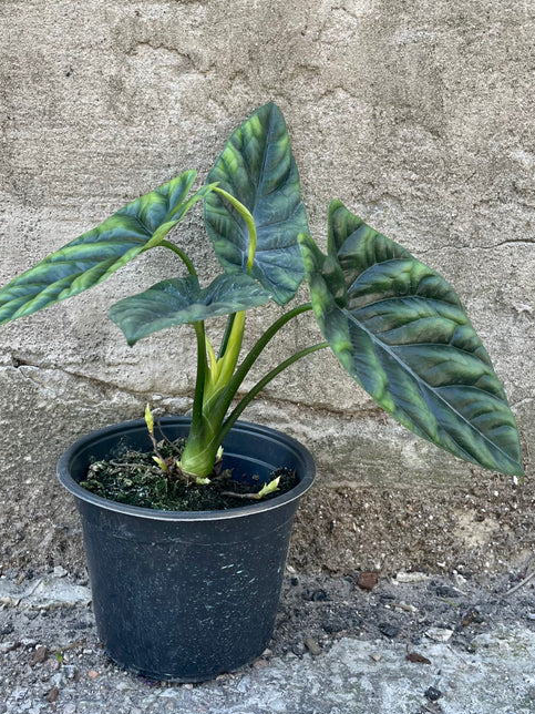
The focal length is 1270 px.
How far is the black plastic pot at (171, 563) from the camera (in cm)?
71.6
